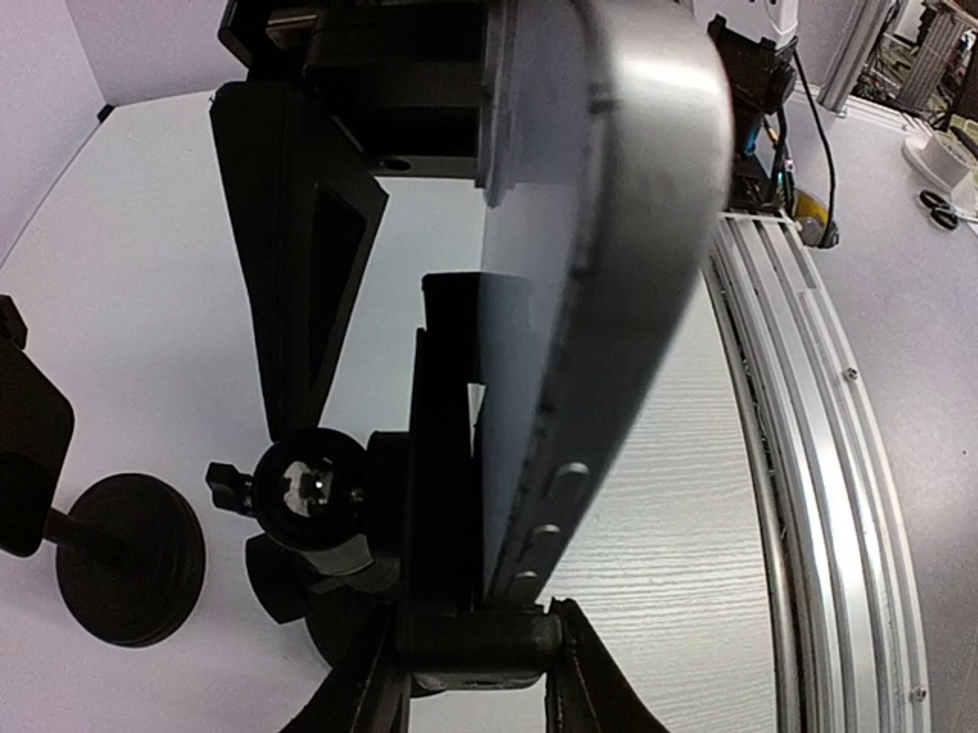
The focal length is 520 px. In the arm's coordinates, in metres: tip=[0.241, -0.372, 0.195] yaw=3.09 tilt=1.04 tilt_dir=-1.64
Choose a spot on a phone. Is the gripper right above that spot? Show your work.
Phone: at (592, 344)
Spot straight below the gripper: (472, 626)
Error right in the picture ~ 0.008 m
Error up in the picture ~ 0.015 m
Picture right, in the arm's axes = (cos(yaw), sin(yaw)) = (cos(3.09), sin(3.09)) = (-0.999, 0.052)
Picture up, in the arm's axes = (-sin(yaw), cos(yaw)) = (-0.052, -0.999)
Move = error right * picture right + error up * picture up = 0.008 * (-0.999, 0.052) + 0.015 * (-0.052, -0.999) = (-0.009, -0.015) m
New position = tip + move = (0.241, -0.372) + (-0.009, -0.015) = (0.232, -0.387) m
Distance to move = sqrt((-0.009)**2 + (-0.015)**2) = 0.017 m
Lined up (within 0.02 m)? 0.017 < 0.02, so yes
